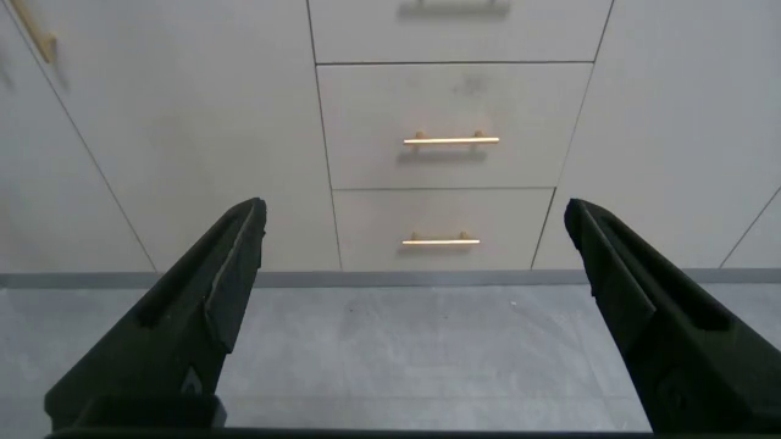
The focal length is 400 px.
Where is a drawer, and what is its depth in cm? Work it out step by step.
Pixel: (497, 215)
Edge pixels: (338, 231), (541, 229)
Apparent span = √((541 − 338)² + (231 − 229)²) = 203 px
Physical span ≈ 41.3 cm
Distance from the camera = focal length × physical span / apparent span = 400 × 41.3 / 203 = 81.4 cm
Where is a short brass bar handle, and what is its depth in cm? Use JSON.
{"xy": [481, 139], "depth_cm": 66.2}
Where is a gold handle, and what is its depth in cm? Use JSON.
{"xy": [44, 40], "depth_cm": 56.3}
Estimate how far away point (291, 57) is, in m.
0.578
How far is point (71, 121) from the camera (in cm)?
65.2
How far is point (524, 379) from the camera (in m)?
0.737
